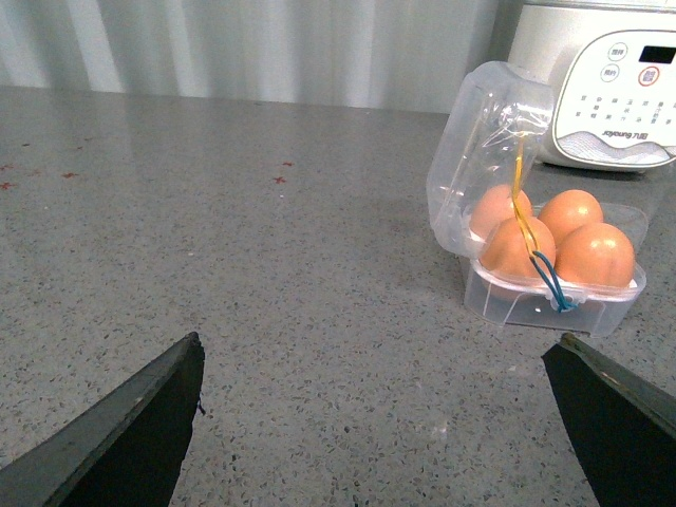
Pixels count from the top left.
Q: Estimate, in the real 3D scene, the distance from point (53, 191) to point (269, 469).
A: Looks like 0.354 m.
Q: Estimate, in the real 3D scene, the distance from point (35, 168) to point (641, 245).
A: Looks like 0.588 m.
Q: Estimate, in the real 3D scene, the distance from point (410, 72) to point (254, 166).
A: Looks like 0.383 m.
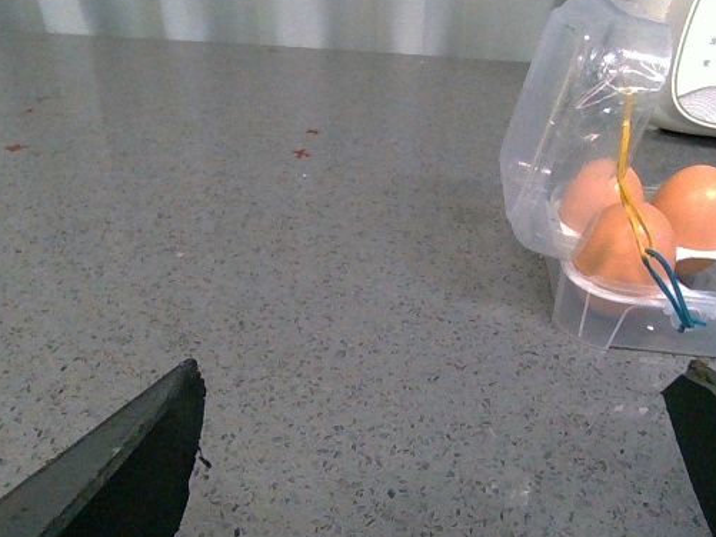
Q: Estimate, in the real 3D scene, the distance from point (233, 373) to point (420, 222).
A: Looks like 0.161 m.
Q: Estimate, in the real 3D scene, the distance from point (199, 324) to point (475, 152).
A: Looks like 0.278 m.
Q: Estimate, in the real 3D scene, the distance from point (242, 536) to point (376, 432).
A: Looks like 0.060 m.
